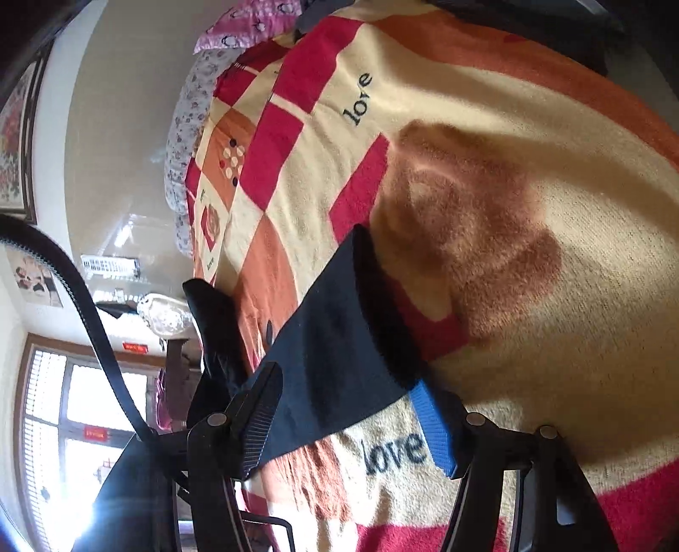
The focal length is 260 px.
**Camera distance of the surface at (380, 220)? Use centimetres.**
~15.5 cm

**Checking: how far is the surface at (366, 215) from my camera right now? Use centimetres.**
~16.9 cm

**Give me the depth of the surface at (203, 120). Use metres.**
~0.680 m

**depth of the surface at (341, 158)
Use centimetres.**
~20.2 cm

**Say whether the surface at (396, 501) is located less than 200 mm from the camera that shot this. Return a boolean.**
True

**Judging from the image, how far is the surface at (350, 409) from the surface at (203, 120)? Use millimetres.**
~1026 mm

